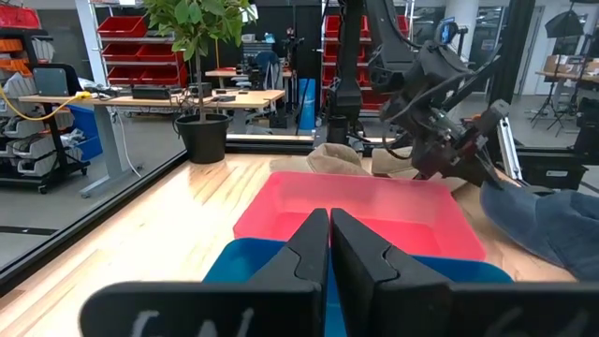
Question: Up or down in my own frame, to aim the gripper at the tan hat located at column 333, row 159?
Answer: Down

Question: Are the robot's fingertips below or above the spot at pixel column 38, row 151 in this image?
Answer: Below

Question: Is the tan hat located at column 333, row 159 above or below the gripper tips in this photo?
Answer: Above

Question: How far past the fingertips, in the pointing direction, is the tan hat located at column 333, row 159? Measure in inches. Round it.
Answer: 17 in

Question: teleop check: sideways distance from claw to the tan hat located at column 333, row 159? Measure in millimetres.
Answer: Right 46 mm

